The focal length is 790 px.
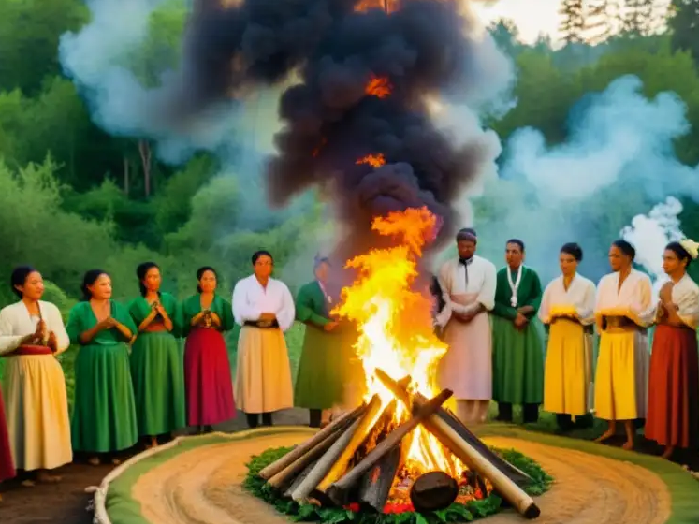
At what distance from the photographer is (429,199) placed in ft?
22.6

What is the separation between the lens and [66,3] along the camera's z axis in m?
19.9

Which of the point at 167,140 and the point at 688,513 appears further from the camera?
the point at 167,140

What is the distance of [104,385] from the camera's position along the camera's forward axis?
775cm

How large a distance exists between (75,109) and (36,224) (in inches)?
177

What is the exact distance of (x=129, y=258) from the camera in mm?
18990

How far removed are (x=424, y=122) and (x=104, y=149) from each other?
14.9 metres

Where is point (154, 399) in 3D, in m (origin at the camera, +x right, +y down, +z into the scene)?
(-2.02, 1.43, 8.27)

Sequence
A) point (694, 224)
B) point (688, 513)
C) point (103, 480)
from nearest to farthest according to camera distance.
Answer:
1. point (688, 513)
2. point (103, 480)
3. point (694, 224)

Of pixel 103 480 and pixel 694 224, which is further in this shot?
pixel 694 224

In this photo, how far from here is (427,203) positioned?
22.5ft

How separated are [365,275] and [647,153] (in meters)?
12.6

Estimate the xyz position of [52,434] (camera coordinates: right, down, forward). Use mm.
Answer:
(-2705, 1579, 7306)

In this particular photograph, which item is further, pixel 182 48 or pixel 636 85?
pixel 636 85

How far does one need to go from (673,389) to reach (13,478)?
20.6 ft

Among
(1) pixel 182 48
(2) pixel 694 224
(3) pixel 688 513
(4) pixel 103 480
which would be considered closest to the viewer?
(3) pixel 688 513

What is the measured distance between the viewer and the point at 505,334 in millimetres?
9172

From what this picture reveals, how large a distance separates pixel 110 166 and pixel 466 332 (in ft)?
45.3

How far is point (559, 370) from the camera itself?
8761 mm

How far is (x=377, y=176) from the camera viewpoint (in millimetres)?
6613

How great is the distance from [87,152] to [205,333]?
13.0m

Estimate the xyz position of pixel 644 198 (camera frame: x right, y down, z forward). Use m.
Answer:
(6.53, -1.40, 17.34)

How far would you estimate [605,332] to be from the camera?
8176 mm
